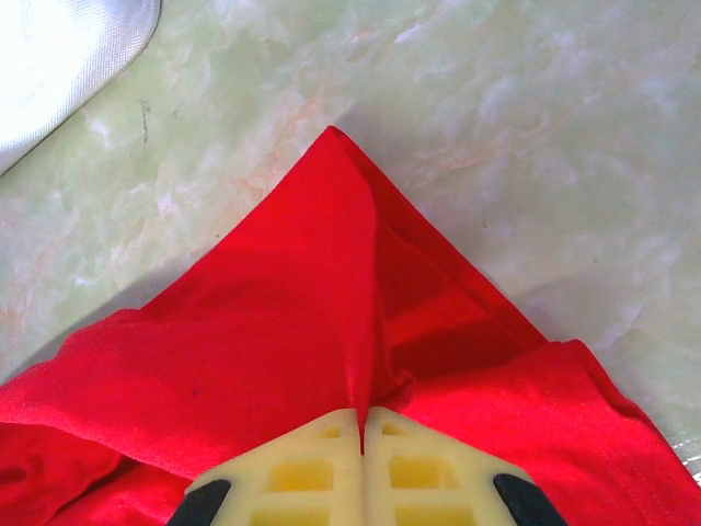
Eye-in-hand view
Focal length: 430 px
How much further from the camera does the red t-shirt @ (x=329, y=329) appear to be than the surface at (x=280, y=444)?
Around 0.118 meters
How far is the surface at (x=159, y=315) from the red t-shirt @ (x=329, y=329)?
Around 0.099 meters
Does the surface at (x=159, y=315) or the surface at (x=82, y=250) sit farther from the camera?
The surface at (x=82, y=250)
Camera-to-surface at (x=432, y=374) range?
Around 0.179 meters
